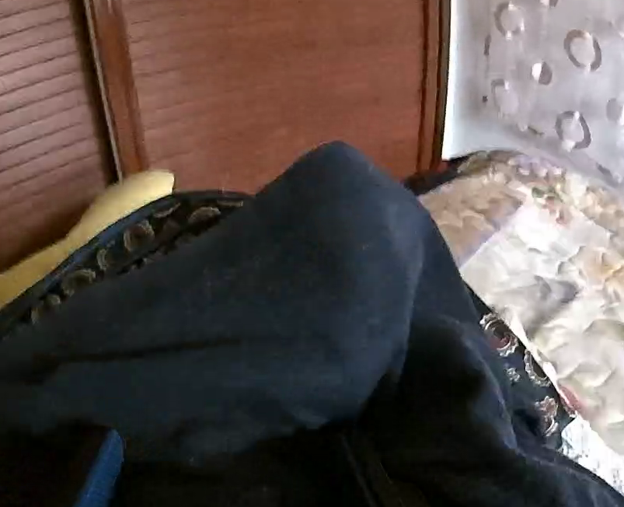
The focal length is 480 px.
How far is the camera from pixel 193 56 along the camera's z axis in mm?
722

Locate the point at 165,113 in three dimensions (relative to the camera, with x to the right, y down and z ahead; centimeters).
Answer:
(-21.7, -22.1, 73.1)

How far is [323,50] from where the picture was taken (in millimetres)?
886

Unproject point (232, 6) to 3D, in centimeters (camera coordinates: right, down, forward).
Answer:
(-10.9, -39.8, 72.7)

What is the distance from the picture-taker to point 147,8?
0.636 m

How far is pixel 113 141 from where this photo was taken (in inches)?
26.72

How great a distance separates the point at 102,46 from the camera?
60.9 centimetres

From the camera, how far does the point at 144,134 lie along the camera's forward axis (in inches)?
28.42

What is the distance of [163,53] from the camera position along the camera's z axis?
685mm

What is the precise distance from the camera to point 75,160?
65.2 centimetres

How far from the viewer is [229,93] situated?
2.607ft

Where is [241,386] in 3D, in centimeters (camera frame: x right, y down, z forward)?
(-1.5, 2.8, 10.2)

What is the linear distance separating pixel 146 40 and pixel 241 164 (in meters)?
0.288

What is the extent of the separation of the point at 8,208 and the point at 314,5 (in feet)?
2.018
